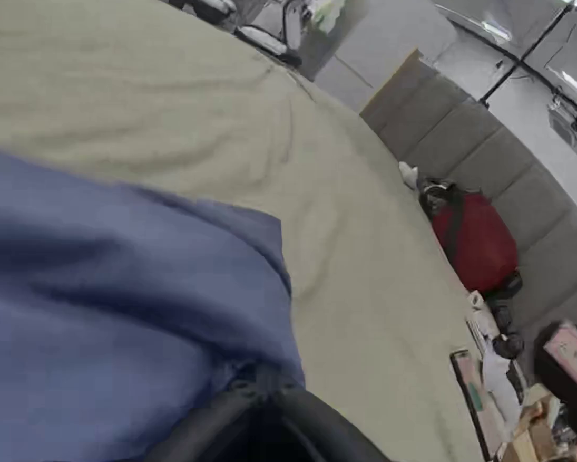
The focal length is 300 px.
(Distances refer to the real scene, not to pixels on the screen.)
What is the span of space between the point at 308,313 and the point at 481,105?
0.94m

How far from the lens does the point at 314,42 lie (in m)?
3.12

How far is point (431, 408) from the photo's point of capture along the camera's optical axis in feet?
0.84

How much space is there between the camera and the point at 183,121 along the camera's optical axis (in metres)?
0.29

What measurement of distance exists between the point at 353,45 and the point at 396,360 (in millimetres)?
3219

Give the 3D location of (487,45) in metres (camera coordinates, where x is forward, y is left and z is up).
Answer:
(5.223, -4.752, 4.363)

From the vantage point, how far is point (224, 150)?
0.30m

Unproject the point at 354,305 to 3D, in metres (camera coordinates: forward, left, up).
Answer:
(0.278, -0.064, -0.070)

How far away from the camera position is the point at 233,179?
0.28 meters

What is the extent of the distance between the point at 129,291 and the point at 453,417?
361 millimetres

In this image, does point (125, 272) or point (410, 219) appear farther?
point (410, 219)

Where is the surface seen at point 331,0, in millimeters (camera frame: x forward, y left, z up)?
(2546, -493, 2408)

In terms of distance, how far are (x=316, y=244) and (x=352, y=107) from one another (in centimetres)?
334.2

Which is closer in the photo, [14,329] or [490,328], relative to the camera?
[14,329]

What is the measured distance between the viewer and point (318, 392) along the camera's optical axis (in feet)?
0.61

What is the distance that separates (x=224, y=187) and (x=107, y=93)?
152 millimetres

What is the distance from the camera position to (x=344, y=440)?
0.204ft

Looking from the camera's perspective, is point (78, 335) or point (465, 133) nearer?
point (78, 335)

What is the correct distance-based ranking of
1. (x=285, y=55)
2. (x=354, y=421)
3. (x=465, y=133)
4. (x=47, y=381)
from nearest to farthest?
1. (x=47, y=381)
2. (x=354, y=421)
3. (x=465, y=133)
4. (x=285, y=55)

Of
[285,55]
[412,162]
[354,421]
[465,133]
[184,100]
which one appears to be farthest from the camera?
[285,55]

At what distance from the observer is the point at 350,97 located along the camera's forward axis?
123.54 inches

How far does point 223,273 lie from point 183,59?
426 mm

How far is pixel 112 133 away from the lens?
0.21m
